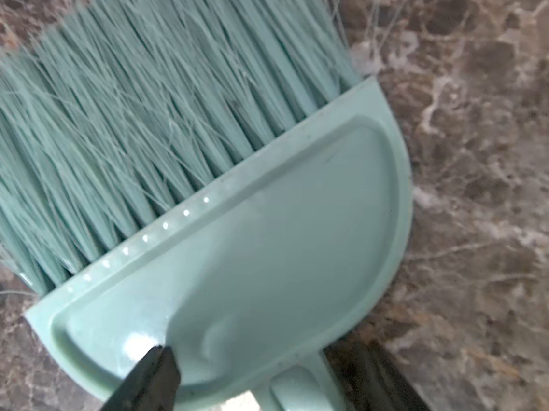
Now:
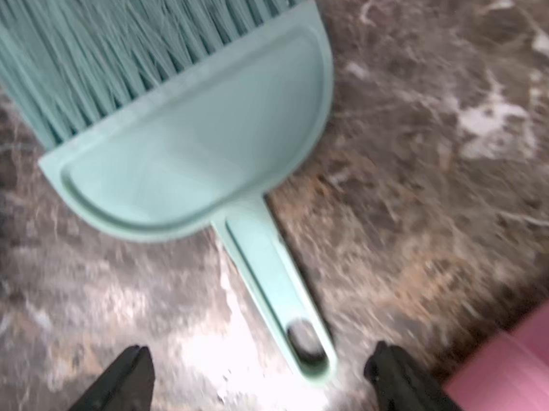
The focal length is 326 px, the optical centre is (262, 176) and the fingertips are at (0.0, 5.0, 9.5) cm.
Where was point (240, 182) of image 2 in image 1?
[287, 334]
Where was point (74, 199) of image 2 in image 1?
[66, 359]
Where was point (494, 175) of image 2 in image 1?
out of view
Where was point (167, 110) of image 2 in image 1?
[183, 242]
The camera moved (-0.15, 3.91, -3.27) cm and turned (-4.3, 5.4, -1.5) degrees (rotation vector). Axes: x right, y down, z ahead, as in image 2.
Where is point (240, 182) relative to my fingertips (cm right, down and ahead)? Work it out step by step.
In image 1: (287, 334)
Lens distortion: small
Without the rotation = (287, 334) rotated by (4.3, -5.4, 1.5) degrees = (252, 305)
Parallax in y = 305 - 182 = 123 px
Pixels from centre = 305 - 176 = 129 px
Depth = (focal length × move down - pixels from centre × move ahead) / parallax = (326 × 3.91 - 129 × (-3.27)) / 123 = (1274.66 - (-421.83)) / 123 = 1696.49 / 123 = 13.8 cm
Right of the camera = (x - centre x) × depth / focal length = (240 - 262) × 13.8 / 326 = -0.9 cm
Down from the camera = (y - centre y) × depth / focal length = (182 - 176) × 13.8 / 326 = 0.3 cm
Offset = (right, down, depth) - fingertips = (-0.9, 0.3, 13.8) - (0.0, 5.0, 9.5) = (-0.9, -4.7, 4.3) cm
If I closed now, would that point be between the fingertips? no
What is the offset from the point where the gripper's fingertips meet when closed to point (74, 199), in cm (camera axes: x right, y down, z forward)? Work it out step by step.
In image 1: (66, 359)
Lens distortion: small
Without the rotation = (66, 359) rotated by (4.3, -5.4, 1.5) degrees = (26, 333)
Parallax in y = 333 - 199 = 134 px
Pixels from centre = 333 - 176 = 157 px
Depth = (focal length × move down - pixels from centre × move ahead) / parallax = (326 × 3.91 - 157 × (-3.27)) / 134 = (1274.66 - (-513.39)) / 134 = 1788.05 / 134 = 13.3 cm
Right of the camera = (x - centre x) × depth / focal length = (74 - 262) × 13.3 / 326 = -7.7 cm
Down from the camera = (y - centre y) × depth / focal length = (199 - 176) × 13.3 / 326 = 0.9 cm
Offset = (right, down, depth) - fingertips = (-7.7, 0.9, 13.3) - (0.0, 5.0, 9.5) = (-7.7, -4.1, 3.8) cm
If I closed now, would that point be between the fingertips? no
